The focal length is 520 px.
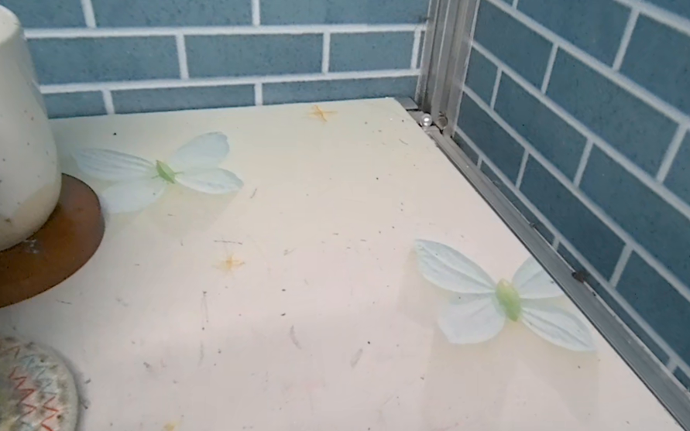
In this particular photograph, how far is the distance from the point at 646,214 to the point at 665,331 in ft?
0.237

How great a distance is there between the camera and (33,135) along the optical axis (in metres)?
0.269

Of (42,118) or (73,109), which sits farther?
(73,109)

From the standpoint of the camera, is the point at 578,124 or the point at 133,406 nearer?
the point at 133,406

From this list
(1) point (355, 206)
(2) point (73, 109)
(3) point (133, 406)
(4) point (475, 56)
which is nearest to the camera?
(3) point (133, 406)

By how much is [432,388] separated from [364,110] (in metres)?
0.289

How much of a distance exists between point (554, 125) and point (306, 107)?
0.693ft

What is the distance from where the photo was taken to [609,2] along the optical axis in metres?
0.341

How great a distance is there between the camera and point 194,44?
1.522 feet

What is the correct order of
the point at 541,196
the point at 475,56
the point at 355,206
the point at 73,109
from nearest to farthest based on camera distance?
1. the point at 355,206
2. the point at 541,196
3. the point at 73,109
4. the point at 475,56

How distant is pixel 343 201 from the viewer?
14.36 inches

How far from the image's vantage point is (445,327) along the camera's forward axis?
277mm

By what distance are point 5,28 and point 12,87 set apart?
0.044 meters

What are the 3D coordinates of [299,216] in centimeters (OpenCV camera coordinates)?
(-2.8, 0.2, 34.8)

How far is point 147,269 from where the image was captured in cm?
29.6

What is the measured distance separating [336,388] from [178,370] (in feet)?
0.241

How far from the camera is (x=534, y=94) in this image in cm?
42.7

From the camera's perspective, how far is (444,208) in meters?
0.367

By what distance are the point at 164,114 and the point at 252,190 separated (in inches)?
4.98

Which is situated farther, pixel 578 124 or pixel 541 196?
pixel 541 196

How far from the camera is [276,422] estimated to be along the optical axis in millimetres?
225

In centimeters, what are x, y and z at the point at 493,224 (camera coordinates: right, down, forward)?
(10.4, 0.7, 35.5)

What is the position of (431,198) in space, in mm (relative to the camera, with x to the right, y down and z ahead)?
(64, -10, 376)
